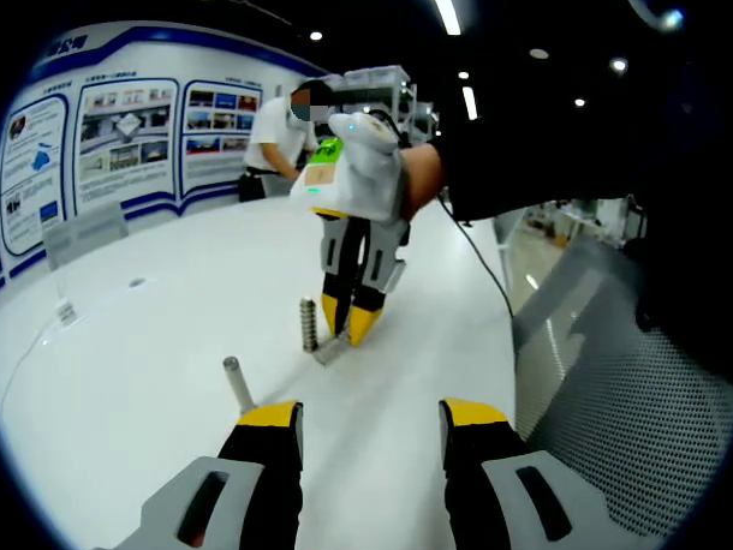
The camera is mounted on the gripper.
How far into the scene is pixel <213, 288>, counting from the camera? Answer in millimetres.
~344 millimetres.
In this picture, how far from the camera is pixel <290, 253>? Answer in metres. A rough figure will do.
~0.50 metres.
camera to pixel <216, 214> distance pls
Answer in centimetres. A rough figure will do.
~90 centimetres.
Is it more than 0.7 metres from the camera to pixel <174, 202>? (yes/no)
Yes.
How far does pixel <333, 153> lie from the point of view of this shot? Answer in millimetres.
~152 millimetres.
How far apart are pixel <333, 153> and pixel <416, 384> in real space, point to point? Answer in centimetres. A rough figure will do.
~20 centimetres.
